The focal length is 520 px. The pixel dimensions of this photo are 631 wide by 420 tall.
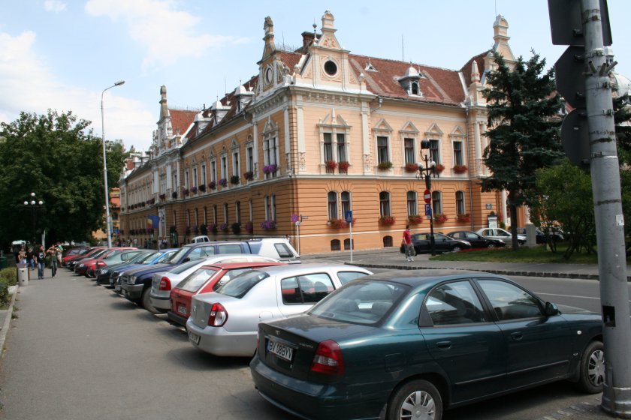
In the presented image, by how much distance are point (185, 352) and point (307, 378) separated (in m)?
4.76

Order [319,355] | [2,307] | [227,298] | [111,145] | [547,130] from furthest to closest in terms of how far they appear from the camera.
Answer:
[111,145] → [547,130] → [2,307] → [227,298] → [319,355]

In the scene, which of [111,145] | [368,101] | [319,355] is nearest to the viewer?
[319,355]

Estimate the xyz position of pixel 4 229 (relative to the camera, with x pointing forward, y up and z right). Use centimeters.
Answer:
(4488, -172, -2686)

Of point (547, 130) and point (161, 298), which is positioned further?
point (547, 130)

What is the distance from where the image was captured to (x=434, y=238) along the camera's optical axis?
1298 inches

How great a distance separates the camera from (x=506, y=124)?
94.6 ft

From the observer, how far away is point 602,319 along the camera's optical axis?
5.07m

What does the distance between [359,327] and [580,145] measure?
290cm

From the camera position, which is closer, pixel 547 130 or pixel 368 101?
pixel 547 130

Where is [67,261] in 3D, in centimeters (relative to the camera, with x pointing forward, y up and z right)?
(3803, -376, -1810)

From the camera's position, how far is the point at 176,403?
6203mm

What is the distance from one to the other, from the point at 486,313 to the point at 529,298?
786mm

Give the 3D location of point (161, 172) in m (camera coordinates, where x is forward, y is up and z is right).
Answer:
(65.31, 4.67, -19.38)

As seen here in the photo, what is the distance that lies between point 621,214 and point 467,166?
4171 cm

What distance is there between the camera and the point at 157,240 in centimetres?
6606

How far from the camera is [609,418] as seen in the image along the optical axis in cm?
488

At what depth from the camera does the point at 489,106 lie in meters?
29.0

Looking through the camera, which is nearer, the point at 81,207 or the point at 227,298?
the point at 227,298

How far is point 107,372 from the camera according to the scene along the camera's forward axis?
7.75 meters

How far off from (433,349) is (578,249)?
22860 millimetres

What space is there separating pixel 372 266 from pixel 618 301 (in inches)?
862

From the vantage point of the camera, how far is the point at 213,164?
5062cm
